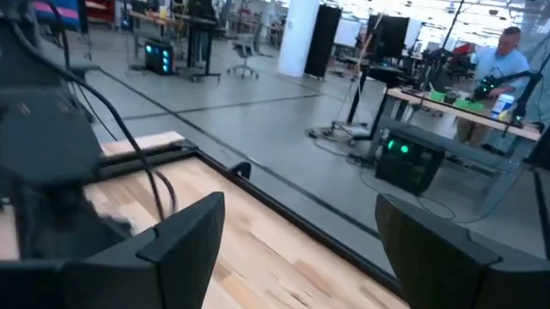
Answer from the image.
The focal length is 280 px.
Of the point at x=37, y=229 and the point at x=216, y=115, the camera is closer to the point at x=37, y=229.
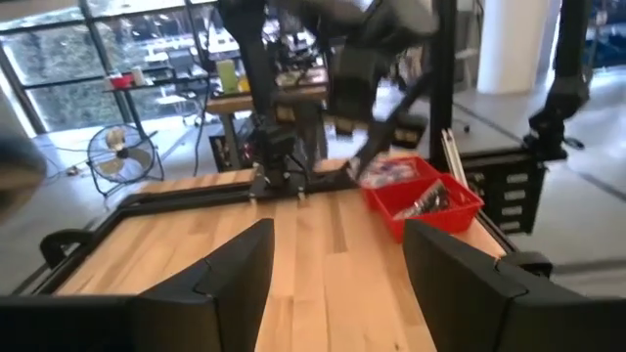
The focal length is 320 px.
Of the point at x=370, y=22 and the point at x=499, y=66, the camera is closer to the point at x=370, y=22.
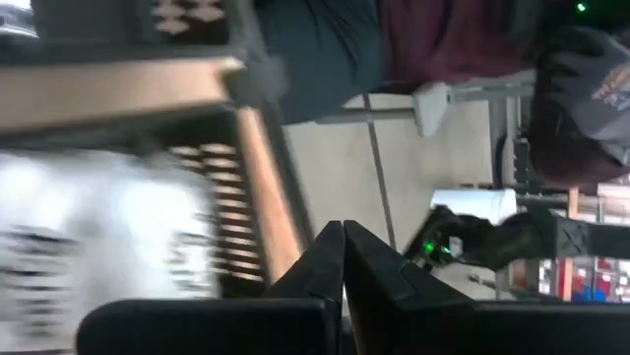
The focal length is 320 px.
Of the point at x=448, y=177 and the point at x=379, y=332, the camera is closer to the point at x=379, y=332.
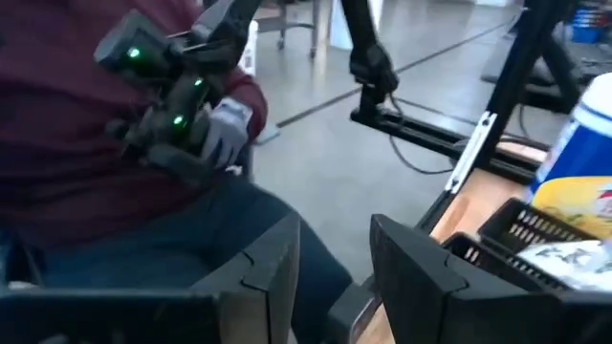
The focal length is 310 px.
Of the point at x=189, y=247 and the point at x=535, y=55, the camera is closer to the point at x=535, y=55.
